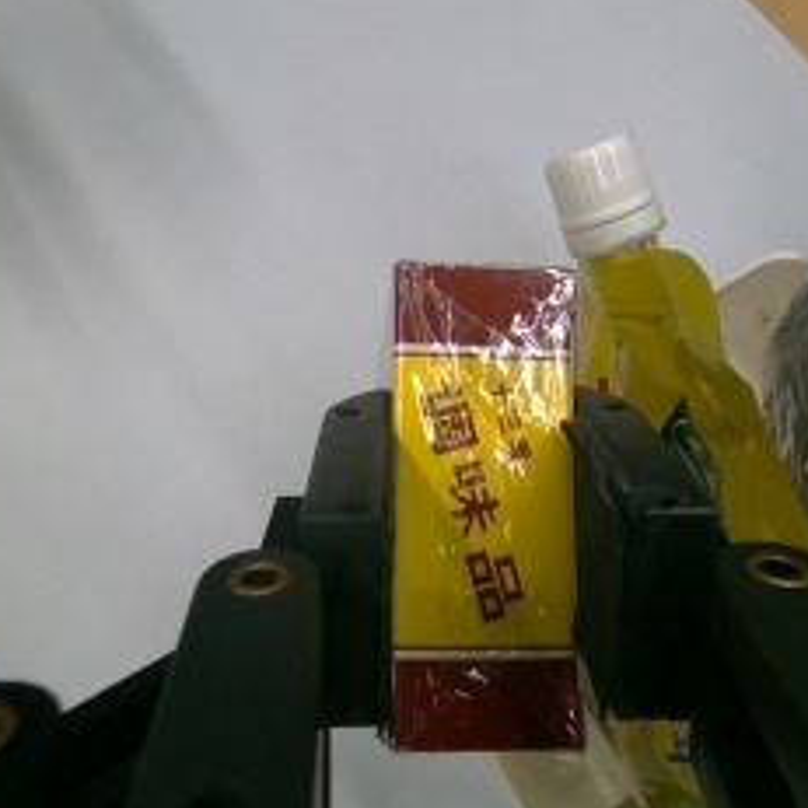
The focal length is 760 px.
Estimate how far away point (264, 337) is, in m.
0.352
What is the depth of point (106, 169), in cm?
38.1
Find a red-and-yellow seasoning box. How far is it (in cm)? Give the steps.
Pixel: (480, 376)
Endpoints: (486, 267), (486, 750)
Size in the image = 750 - 267 = 483 px
Physical size ~ 5.9 cm
Distance from the camera = focal length * physical size / size in the image = 760 * 5.9 / 483 = 9.3 cm
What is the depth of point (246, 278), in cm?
36.3
